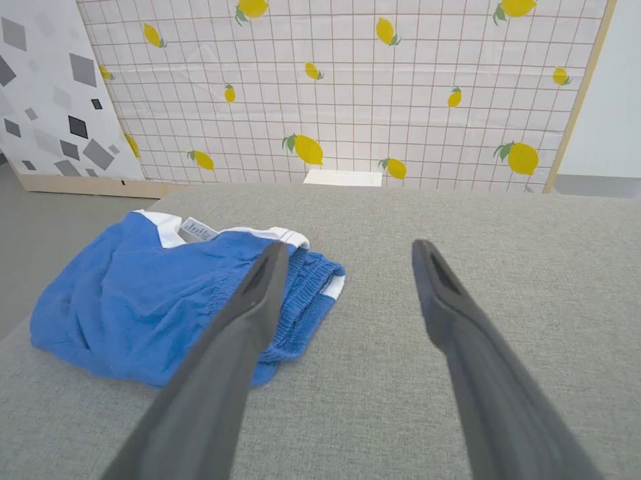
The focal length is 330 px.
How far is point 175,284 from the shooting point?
0.251 m

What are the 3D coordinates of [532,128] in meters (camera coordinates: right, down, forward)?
(0.538, -0.285, 0.793)

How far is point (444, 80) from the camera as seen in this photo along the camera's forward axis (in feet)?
2.527

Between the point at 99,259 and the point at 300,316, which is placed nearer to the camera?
the point at 300,316

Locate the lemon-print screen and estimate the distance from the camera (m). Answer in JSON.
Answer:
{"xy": [345, 86], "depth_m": 0.824}

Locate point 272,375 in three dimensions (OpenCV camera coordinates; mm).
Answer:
(-33, 93, 231)

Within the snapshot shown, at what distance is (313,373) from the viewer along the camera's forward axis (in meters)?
0.229

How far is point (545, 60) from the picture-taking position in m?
0.701

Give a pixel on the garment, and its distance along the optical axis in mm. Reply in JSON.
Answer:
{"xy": [131, 301], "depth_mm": 233}

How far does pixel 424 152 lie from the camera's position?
88.8 cm

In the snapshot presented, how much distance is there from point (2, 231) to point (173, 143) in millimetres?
696

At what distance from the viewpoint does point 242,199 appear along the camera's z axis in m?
0.450

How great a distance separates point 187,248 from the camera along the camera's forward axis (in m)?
0.284

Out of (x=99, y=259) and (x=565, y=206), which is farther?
(x=565, y=206)

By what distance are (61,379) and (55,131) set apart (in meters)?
1.163

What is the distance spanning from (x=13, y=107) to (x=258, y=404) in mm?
1363

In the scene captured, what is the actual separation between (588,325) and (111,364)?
33.5cm

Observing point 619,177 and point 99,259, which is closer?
point 99,259

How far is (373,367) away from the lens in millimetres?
228
